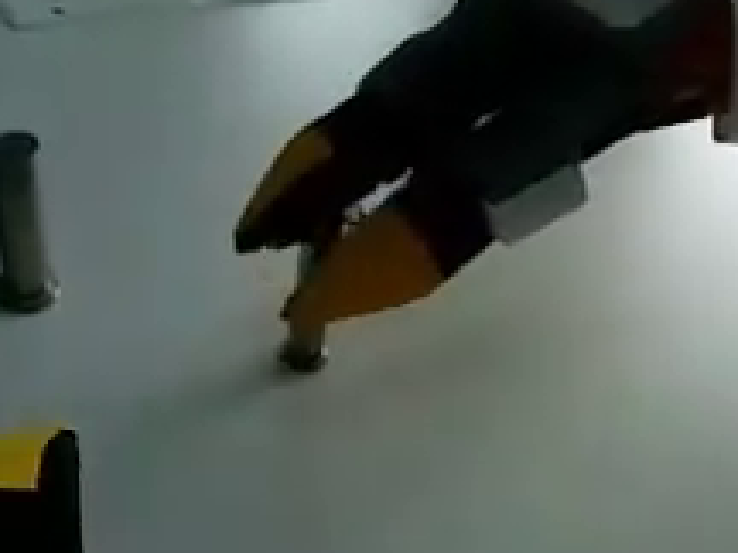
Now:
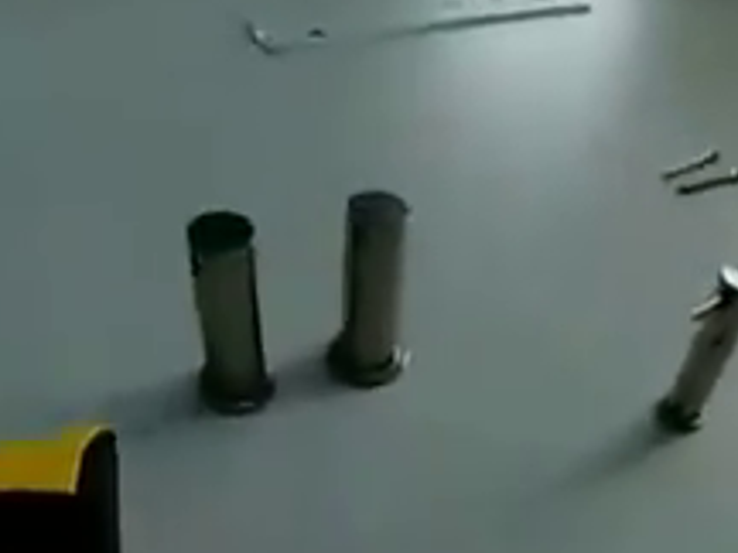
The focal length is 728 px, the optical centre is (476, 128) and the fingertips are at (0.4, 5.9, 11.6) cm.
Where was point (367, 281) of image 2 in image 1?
[10, 214]
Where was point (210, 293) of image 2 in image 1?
out of view
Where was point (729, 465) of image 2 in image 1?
[346, 402]
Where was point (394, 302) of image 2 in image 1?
[36, 235]
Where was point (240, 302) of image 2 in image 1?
out of view
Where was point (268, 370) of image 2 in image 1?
out of view
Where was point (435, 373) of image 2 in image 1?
[86, 304]
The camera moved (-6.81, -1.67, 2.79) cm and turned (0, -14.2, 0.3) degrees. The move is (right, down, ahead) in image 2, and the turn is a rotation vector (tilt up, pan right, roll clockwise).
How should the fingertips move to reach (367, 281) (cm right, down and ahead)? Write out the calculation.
In image 1: (10, 214)
Lens distortion: too large to triangulate
Depth ≈ 21.0 cm
Right of the camera = (x − centre x) × depth ÷ focal length = (367 − 476) × 21.0 ÷ 728 = -3.1 cm
Down from the camera = (y − centre y) × depth ÷ focal length = (281 − 128) × 21.0 ÷ 728 = 4.4 cm
Offset = (right, down, depth) − fingertips = (-3.1, 4.4, 21.0) − (0.4, 5.9, 11.6) = (-3.5, -1.5, 9.4) cm
Between the fingers? no
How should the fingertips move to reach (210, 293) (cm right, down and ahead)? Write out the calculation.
In image 1: out of view, so can't triangulate
Depth ≈ 18.8 cm
Right of the camera ≈ -7.3 cm
Down from the camera ≈ 4.6 cm
Offset = (right, down, depth) − fingertips = (-7.3, 4.6, 18.8) − (0.4, 5.9, 11.6) = (-7.7, -1.3, 7.2) cm
Between the fingers? no
